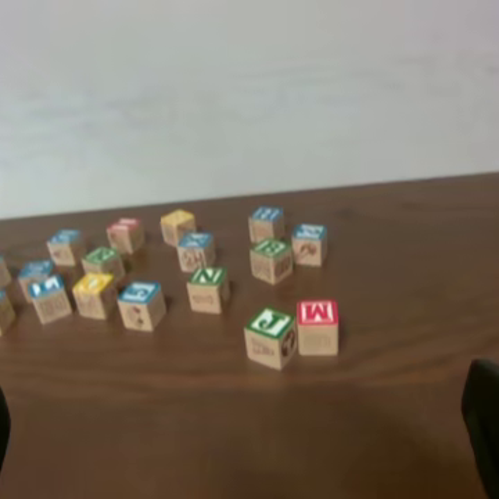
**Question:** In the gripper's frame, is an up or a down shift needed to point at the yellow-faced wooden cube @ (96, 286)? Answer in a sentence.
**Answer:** For pointing at the yellow-faced wooden cube @ (96, 286), the required vertical shift in gripper coordinates is down.

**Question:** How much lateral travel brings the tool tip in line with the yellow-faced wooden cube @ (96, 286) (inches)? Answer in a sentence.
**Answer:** For the fingers to line up with the yellow-faced wooden cube @ (96, 286), the hand should shift 4.7 in to the left.

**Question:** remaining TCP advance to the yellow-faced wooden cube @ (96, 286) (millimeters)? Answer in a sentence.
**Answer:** Only counting the approach direction, the yellow-faced wooden cube @ (96, 286) is forward of the fingertip plane by 288 mm.

